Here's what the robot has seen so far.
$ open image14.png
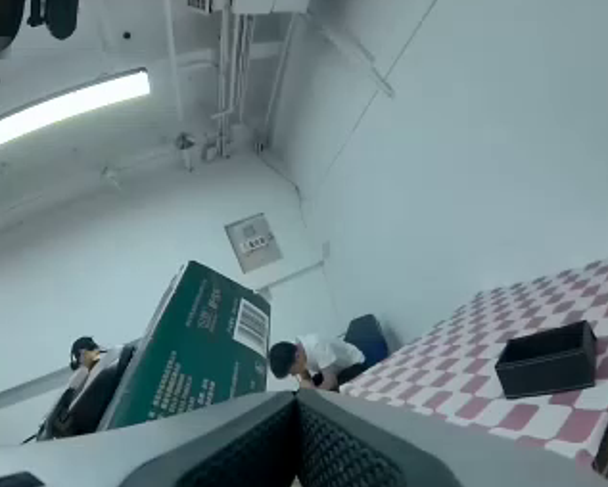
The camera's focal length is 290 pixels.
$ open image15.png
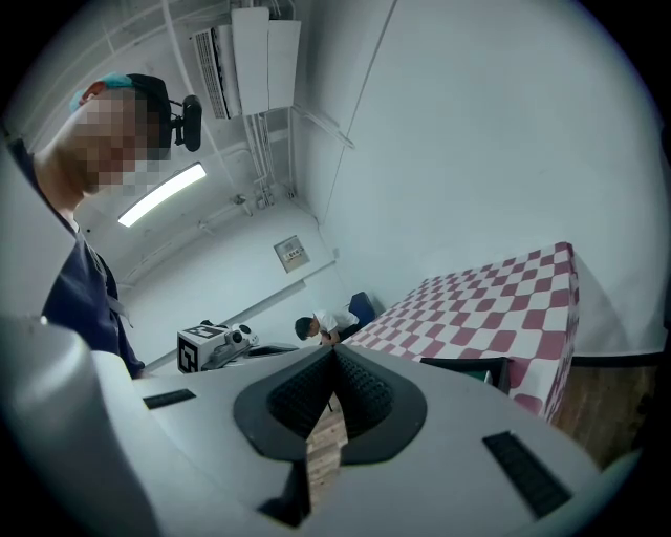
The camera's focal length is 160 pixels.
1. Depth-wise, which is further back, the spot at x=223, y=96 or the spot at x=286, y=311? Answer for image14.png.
the spot at x=286, y=311
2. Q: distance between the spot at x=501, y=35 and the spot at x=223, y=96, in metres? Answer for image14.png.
2.18 m
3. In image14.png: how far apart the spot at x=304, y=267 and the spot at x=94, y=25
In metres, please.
2.79 m
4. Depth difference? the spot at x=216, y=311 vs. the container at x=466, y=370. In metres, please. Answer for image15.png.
2.03 m
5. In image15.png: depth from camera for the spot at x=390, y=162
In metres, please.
0.95 m
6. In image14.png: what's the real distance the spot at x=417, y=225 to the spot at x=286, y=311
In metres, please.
1.64 m
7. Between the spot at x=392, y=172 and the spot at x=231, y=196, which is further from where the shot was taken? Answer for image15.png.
the spot at x=231, y=196
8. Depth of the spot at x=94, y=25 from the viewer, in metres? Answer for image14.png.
1.46 m
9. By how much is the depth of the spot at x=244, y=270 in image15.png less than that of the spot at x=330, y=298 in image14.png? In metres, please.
0.56 m
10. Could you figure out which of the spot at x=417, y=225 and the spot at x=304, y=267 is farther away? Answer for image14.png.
the spot at x=304, y=267
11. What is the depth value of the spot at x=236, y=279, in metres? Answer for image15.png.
2.45 m
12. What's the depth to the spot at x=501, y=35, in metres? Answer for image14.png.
0.92 m
